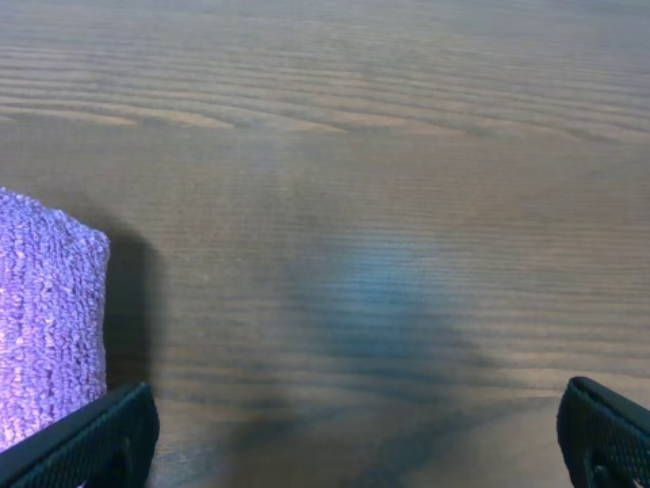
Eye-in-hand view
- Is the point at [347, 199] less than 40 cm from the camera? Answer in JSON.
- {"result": true}
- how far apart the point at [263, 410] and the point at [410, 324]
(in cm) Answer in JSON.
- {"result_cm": 8.1}
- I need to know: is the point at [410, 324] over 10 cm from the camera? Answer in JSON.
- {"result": true}
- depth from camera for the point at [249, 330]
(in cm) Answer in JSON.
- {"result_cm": 21.3}
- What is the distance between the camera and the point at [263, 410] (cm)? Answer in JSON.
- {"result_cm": 19.1}
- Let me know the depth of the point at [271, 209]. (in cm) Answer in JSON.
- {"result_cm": 25.6}
